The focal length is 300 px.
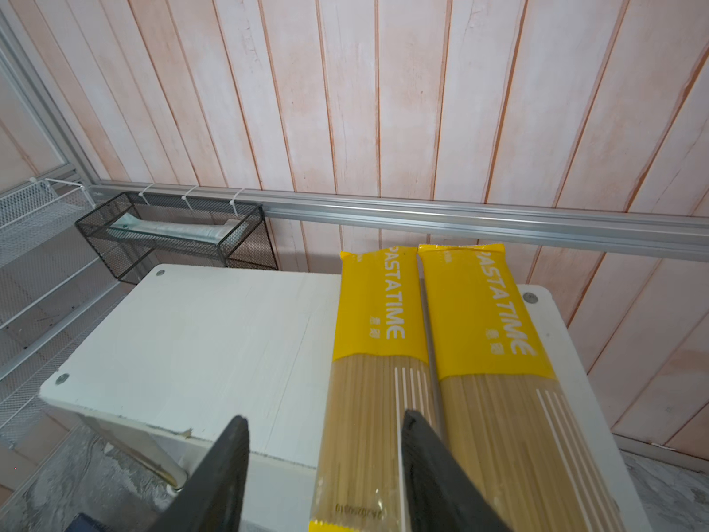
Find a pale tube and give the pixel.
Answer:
(173, 228)

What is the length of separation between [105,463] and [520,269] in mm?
814

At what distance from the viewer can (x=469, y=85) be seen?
0.343m

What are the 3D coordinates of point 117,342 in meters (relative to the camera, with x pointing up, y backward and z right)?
(-0.083, -0.311, -0.272)

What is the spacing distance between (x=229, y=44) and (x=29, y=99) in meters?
0.440

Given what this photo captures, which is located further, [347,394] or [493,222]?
[493,222]

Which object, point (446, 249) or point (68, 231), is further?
point (68, 231)

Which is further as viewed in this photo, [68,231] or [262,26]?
[68,231]

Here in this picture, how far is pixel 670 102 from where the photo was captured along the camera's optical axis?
1.022 ft

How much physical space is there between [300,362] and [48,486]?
665 mm

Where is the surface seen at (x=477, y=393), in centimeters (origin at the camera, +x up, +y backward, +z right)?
(-8.4, -22.4, 8.5)

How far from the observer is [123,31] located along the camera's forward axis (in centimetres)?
40.0

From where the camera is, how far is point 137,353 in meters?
0.298

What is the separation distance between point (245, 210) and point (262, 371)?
0.908ft

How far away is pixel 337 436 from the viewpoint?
20.7 centimetres

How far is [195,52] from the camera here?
0.396 metres

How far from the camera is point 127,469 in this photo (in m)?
0.529

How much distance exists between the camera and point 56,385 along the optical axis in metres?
0.275
